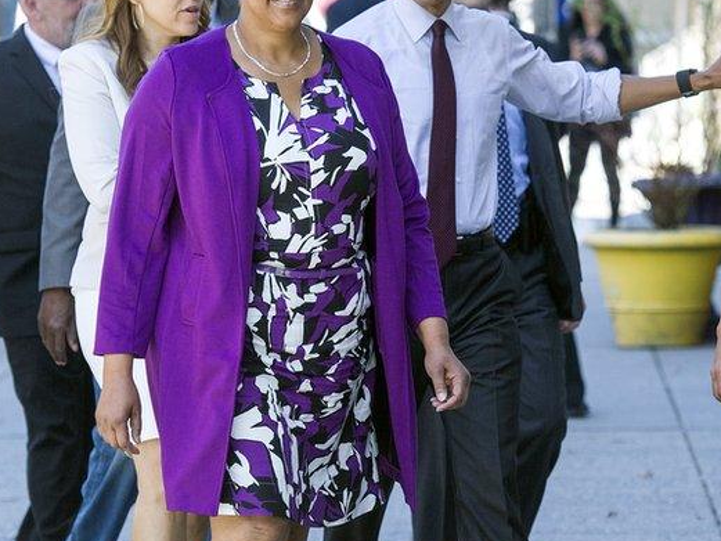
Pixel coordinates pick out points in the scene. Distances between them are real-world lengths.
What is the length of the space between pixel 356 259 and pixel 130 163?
51 cm

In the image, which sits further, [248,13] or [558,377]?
[558,377]

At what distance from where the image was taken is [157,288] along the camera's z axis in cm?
885

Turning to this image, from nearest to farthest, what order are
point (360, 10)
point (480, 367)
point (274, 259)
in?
point (274, 259), point (480, 367), point (360, 10)

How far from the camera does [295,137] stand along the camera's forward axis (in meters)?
8.68

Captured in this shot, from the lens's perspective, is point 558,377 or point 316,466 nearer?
point 316,466

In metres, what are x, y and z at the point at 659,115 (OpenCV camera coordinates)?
(1.76, -0.91, 25.35)

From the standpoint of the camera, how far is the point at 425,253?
9.30 metres

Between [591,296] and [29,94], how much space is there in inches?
660

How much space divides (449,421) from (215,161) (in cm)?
231

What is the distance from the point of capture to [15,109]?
12328mm

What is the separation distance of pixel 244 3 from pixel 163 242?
551 millimetres

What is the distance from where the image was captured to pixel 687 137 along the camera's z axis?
2565 cm

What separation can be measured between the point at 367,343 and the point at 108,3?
2.01 metres

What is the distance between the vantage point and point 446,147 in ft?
34.4

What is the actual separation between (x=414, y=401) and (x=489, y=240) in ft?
5.55

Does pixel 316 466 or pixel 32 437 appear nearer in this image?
pixel 316 466

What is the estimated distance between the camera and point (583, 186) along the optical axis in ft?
156

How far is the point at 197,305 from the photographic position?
864 cm

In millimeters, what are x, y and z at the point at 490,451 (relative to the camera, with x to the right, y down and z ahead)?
(322, 449, 10660)

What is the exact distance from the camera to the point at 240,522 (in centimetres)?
880

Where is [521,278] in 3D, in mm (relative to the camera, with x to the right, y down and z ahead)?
(452, 23, 12105)

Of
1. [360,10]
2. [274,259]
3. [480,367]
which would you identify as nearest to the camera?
[274,259]
